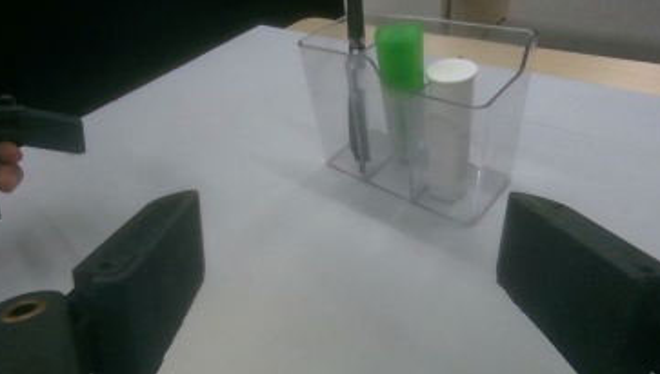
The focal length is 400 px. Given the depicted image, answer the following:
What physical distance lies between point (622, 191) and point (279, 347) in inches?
9.03

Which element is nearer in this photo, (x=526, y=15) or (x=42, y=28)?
(x=42, y=28)

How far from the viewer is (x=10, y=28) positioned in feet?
1.671

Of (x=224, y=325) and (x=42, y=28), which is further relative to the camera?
(x=42, y=28)

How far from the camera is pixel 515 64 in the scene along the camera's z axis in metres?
0.226

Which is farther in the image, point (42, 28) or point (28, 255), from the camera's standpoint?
point (42, 28)

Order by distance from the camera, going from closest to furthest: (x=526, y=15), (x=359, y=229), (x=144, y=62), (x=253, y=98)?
(x=359, y=229) → (x=253, y=98) → (x=144, y=62) → (x=526, y=15)

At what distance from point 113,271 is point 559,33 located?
2.244 metres

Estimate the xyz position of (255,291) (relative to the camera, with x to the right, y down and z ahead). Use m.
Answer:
(-0.045, 0.064, 0.238)

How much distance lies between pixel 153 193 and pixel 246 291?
144 millimetres

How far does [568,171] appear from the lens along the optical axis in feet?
0.895

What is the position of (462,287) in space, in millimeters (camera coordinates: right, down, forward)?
(72, 55, 219)

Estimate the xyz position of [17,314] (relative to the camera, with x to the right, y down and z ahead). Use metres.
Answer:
(-0.048, 0.020, 0.058)

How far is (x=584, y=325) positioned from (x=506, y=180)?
21.1 cm

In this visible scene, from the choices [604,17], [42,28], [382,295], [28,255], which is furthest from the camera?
[604,17]

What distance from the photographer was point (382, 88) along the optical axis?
224 millimetres

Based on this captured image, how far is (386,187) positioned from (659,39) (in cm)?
204.1

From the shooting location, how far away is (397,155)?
0.252 m

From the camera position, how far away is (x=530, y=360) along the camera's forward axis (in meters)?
0.186

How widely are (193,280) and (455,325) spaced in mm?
158

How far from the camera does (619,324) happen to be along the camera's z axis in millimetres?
60

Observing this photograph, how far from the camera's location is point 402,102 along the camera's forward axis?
22.2 centimetres

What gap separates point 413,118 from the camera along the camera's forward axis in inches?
8.81
